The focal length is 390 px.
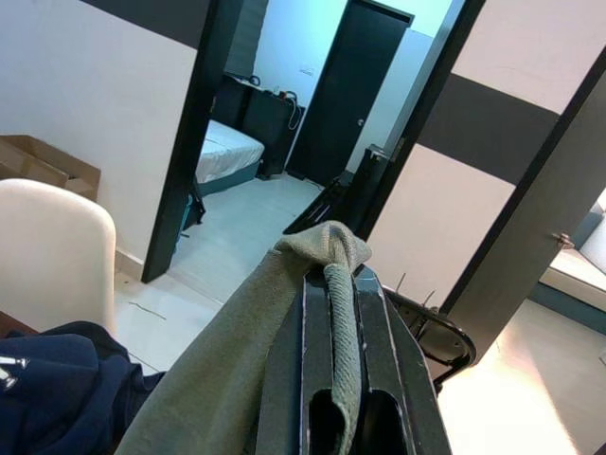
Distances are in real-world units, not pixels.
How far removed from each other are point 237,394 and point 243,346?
0.48 inches

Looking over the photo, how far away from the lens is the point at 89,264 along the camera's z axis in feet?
2.013

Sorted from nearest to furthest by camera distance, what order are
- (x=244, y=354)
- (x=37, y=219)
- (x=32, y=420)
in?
(x=244, y=354)
(x=32, y=420)
(x=37, y=219)

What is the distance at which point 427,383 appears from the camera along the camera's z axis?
70mm

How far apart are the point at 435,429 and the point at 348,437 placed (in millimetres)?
14

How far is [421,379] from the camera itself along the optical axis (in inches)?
2.77

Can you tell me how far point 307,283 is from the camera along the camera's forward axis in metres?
0.094

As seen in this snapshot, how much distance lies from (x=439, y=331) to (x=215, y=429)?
3.172 ft

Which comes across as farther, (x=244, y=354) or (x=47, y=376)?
(x=47, y=376)

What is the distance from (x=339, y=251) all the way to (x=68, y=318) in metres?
0.659

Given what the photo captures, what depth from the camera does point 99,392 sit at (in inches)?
14.41

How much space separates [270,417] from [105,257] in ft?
2.097

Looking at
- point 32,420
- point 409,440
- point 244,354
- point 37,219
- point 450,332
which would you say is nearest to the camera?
point 409,440

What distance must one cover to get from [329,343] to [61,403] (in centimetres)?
36.2

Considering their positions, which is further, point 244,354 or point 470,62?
point 470,62

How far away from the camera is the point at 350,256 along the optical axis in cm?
10.3

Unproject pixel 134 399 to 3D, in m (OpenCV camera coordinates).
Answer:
(-0.179, 0.184, 0.400)

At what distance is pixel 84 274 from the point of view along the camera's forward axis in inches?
24.13

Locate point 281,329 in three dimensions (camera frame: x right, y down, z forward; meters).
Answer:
(-0.005, 0.023, 0.082)

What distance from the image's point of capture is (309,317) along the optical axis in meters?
0.081

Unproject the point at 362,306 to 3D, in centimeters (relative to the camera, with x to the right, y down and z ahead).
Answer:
(1.3, 1.8, 8.5)

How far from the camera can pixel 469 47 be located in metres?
1.092
